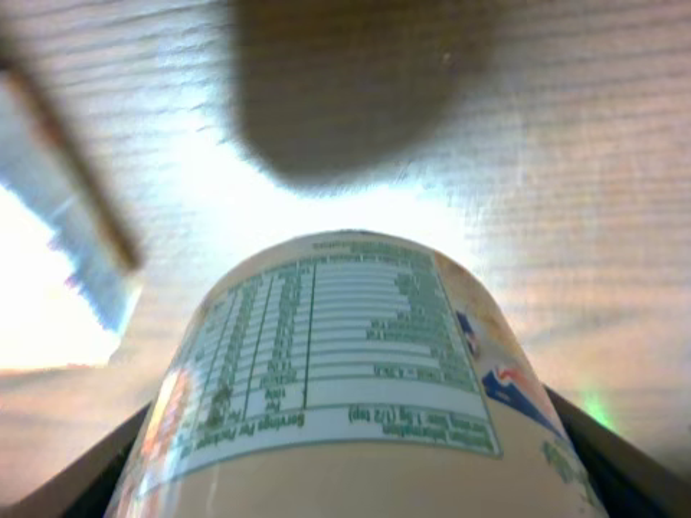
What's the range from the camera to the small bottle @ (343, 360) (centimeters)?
6.2
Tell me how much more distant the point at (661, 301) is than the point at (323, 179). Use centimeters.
4.2
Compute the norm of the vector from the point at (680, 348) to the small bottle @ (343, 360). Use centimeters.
18.8
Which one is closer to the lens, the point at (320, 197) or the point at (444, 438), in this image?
point at (444, 438)
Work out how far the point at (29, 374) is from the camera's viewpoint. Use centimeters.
19.9
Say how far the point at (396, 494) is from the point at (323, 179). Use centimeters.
9.0
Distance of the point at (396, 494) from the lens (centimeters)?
4.9
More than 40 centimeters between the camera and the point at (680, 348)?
No.
